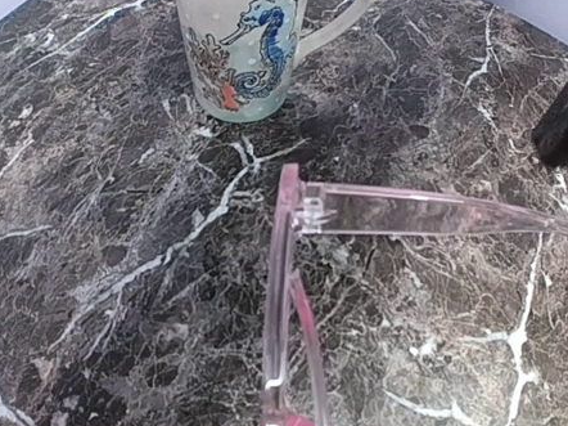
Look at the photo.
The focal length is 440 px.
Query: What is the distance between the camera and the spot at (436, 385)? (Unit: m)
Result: Around 0.239 metres.
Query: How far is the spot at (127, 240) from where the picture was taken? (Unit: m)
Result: Around 0.276 metres.
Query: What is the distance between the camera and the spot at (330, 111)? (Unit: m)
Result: Around 0.346 metres.
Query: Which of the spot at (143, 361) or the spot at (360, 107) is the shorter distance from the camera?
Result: The spot at (143, 361).
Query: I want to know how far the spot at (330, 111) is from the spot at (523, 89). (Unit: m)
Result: Around 0.213 metres.
